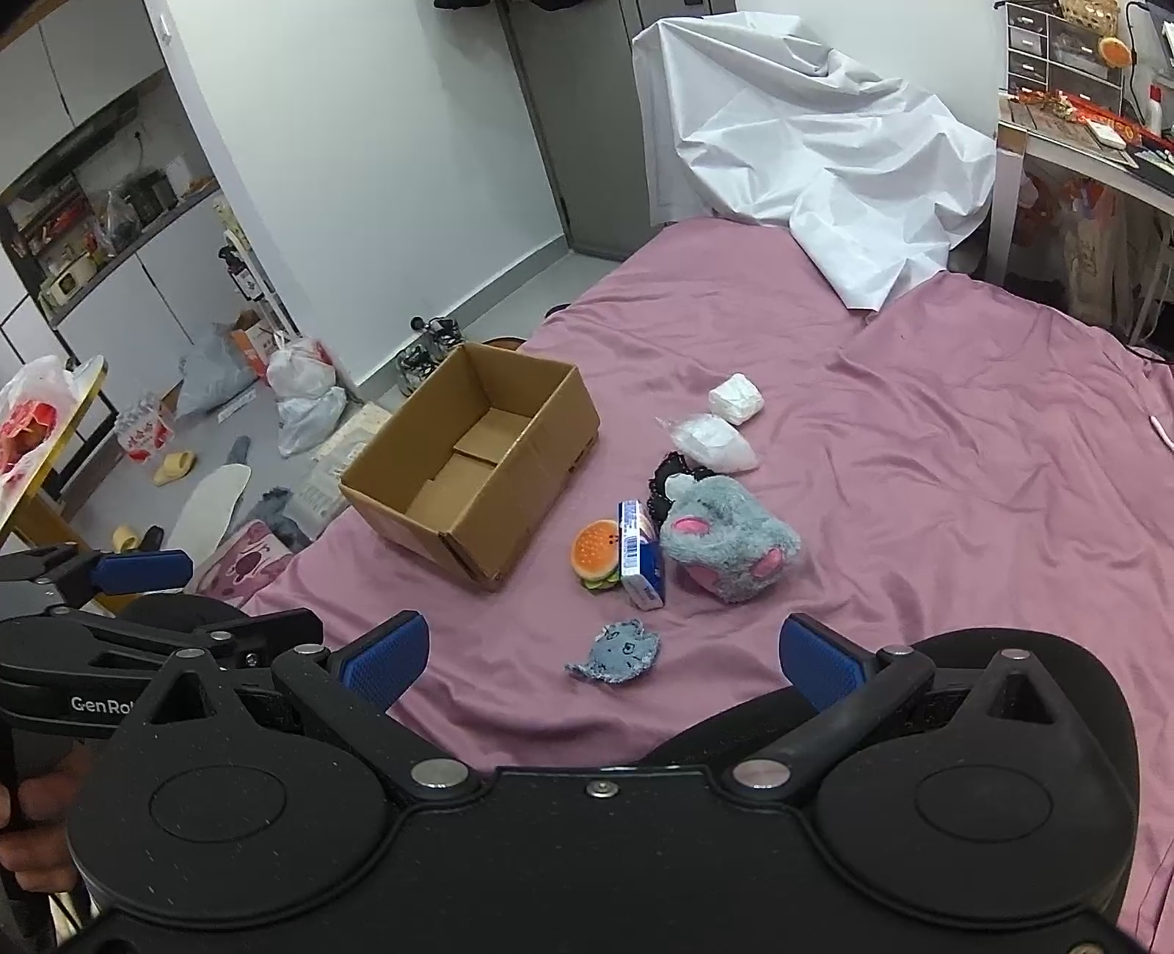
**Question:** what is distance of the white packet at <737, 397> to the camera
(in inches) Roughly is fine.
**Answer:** Roughly 20 inches

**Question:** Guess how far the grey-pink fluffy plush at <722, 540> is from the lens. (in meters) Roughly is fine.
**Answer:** Roughly 0.37 meters

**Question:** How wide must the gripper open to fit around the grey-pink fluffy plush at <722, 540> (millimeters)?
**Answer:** Roughly 96 millimeters

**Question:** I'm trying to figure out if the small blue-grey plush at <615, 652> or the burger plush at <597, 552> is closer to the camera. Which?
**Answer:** The small blue-grey plush

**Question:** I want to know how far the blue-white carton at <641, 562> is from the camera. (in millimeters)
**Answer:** Roughly 392 millimeters

